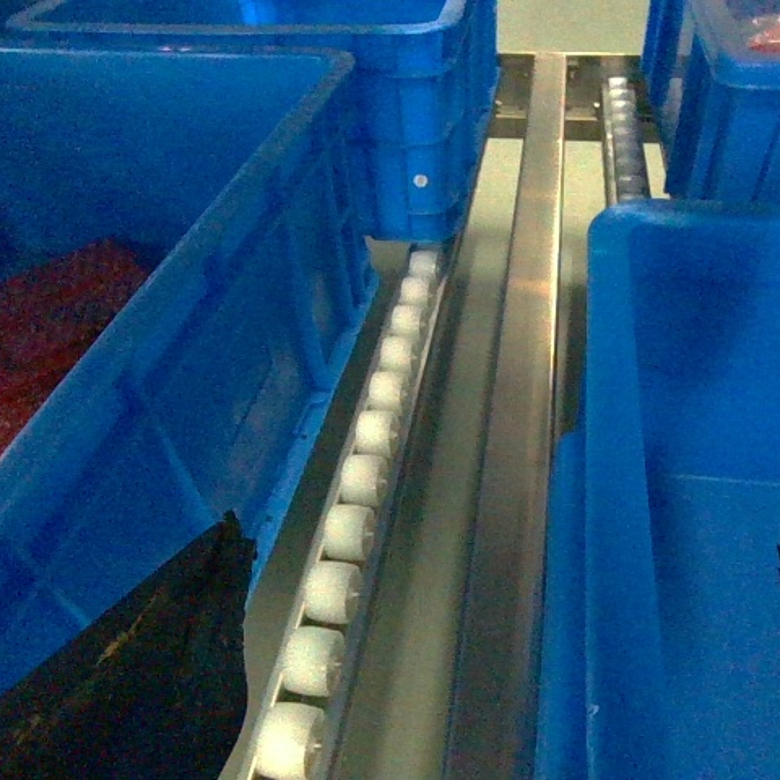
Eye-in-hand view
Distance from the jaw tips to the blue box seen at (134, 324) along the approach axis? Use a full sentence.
The blue box seen at (134, 324) lies ahead of the gripper tips, along the gripper axis, by 0.124 meters.

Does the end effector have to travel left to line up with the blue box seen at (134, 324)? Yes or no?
Yes.

